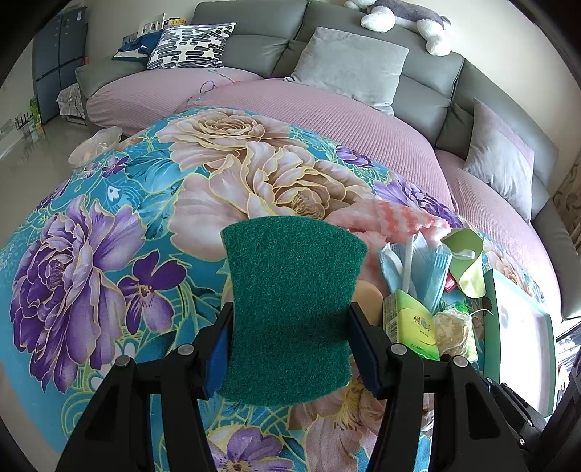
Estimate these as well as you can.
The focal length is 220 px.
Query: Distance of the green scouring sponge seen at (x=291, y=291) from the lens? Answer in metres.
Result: 0.10
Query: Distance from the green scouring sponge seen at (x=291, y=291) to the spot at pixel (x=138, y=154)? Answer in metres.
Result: 0.31
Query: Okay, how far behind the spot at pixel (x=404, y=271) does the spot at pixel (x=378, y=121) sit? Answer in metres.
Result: 0.34
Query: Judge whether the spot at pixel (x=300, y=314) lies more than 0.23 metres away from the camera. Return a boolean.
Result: false
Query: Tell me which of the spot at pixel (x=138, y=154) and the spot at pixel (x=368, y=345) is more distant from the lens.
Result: spot at pixel (x=138, y=154)
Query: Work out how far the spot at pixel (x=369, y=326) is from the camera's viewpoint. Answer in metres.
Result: 0.09
